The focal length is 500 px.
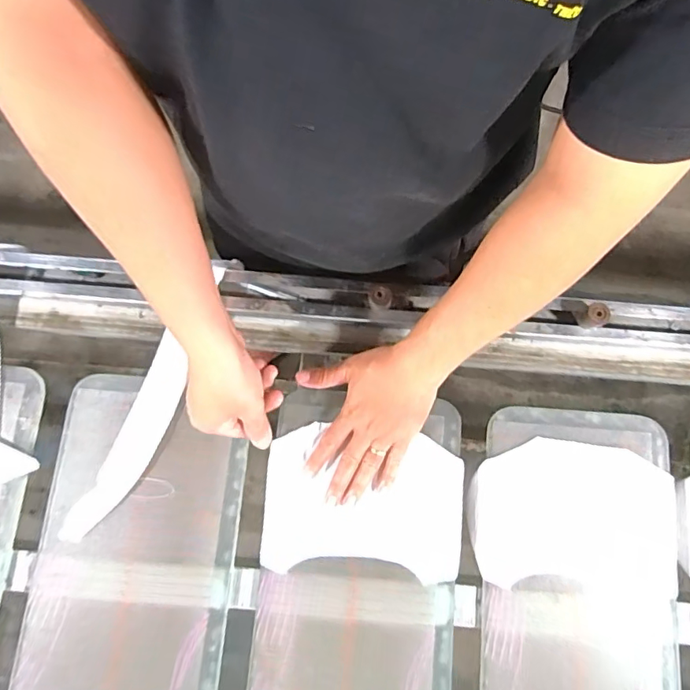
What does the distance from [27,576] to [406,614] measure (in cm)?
39.2

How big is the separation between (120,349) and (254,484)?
39.02 inches

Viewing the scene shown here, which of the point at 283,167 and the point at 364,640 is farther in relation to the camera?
the point at 364,640

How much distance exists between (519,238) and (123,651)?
54.8 cm

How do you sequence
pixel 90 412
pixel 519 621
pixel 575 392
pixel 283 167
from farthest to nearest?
pixel 575 392 > pixel 90 412 > pixel 519 621 > pixel 283 167

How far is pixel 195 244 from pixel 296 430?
241 mm

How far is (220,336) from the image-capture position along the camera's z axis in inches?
17.42

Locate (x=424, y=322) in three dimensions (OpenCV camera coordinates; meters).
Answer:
(0.076, -0.023, 0.459)

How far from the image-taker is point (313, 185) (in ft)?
1.078

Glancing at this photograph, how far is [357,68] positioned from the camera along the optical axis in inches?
9.57

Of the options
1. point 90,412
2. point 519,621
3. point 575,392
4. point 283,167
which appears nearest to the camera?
point 283,167

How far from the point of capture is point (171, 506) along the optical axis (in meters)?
0.561

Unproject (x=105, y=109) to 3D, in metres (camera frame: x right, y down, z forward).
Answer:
(-0.148, -0.150, 0.322)

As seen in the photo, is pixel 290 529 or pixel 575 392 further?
pixel 575 392

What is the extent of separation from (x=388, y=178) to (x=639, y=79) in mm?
150

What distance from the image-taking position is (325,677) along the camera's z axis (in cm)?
52.2

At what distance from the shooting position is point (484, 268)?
387 mm

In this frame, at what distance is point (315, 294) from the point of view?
58.4 centimetres

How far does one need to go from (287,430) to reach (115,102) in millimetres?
354

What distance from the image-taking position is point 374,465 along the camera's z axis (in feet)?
1.765

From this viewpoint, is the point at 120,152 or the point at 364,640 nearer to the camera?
the point at 120,152

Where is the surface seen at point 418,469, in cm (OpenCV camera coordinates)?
(8.5, 13.2, 55.7)

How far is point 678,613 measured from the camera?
516 millimetres
